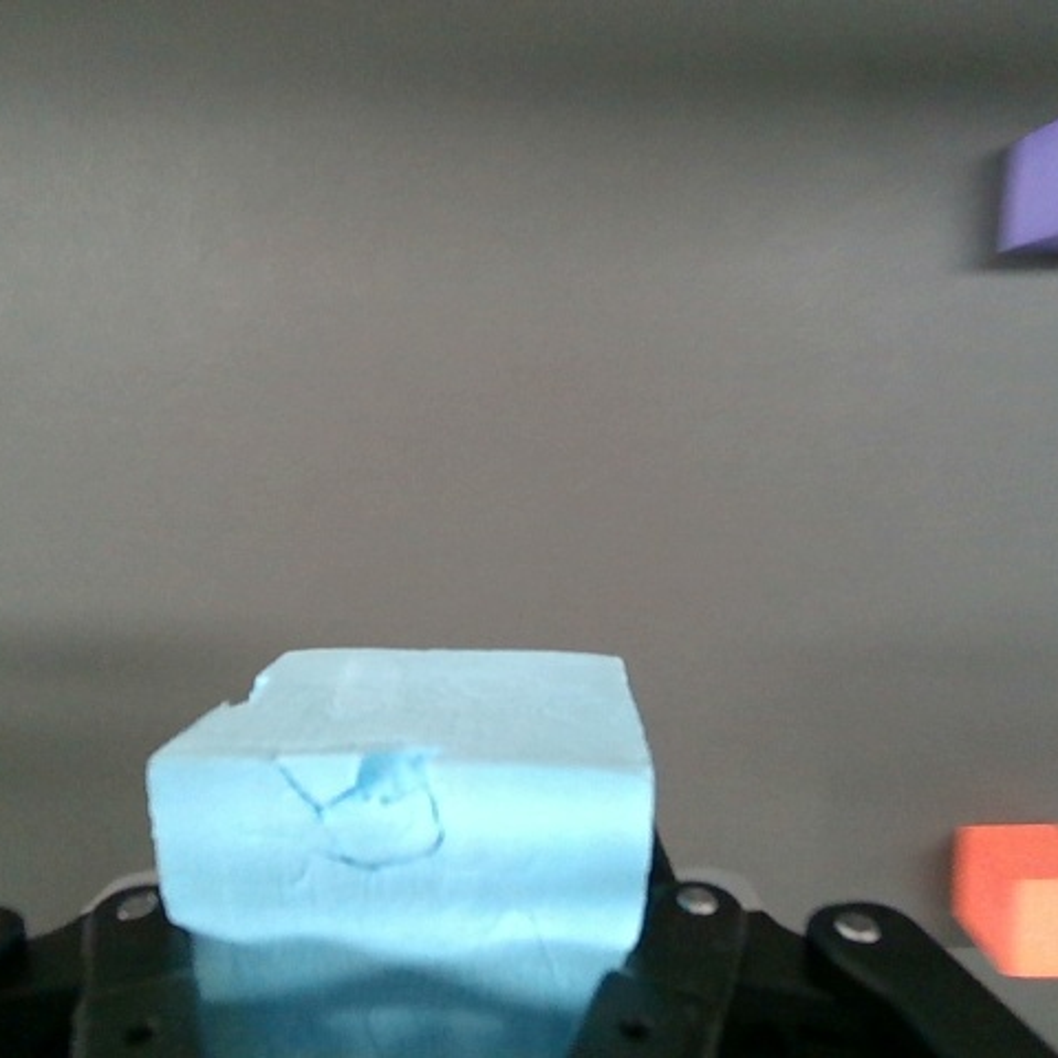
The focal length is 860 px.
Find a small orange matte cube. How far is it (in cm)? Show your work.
Location: (1039, 895)
Edges: (1042, 825), (1042, 979)
Apparent size = 979 − 825 = 154 px
Real size ≈ 8.8 cm
Depth = focal length × real size / apparent size = 860 × 8.8 / 154 = 49.1 cm
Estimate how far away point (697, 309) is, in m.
0.498
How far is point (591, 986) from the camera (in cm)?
11.9
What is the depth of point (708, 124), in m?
0.482
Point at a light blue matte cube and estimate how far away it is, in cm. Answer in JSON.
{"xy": [404, 799], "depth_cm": 11.6}
